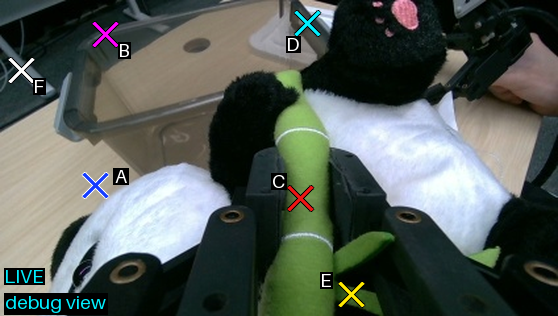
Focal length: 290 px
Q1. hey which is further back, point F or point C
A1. point F

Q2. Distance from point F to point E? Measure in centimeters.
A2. about 210.0 centimetres

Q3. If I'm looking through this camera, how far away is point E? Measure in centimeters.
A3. about 7.5 centimetres

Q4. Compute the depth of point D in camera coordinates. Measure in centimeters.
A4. about 29.8 centimetres

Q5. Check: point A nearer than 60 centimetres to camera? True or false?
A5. true

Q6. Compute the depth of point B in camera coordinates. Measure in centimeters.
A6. about 30.0 centimetres

